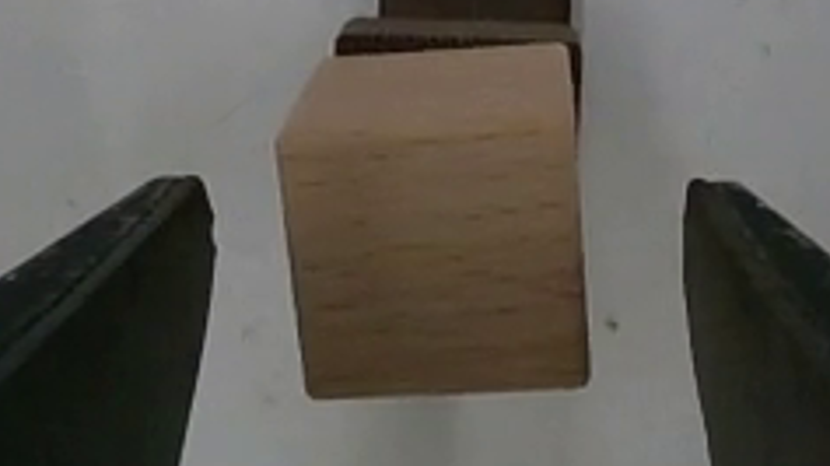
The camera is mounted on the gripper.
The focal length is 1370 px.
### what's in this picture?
a light wooden block sits between two dark gripper fingers over a pale grey surface, with something dark brown just behind it.

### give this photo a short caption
wooden block between gripper fingers

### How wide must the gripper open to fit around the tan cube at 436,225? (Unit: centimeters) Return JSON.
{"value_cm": 2.9}

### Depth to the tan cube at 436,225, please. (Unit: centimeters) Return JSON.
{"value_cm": 13.6}

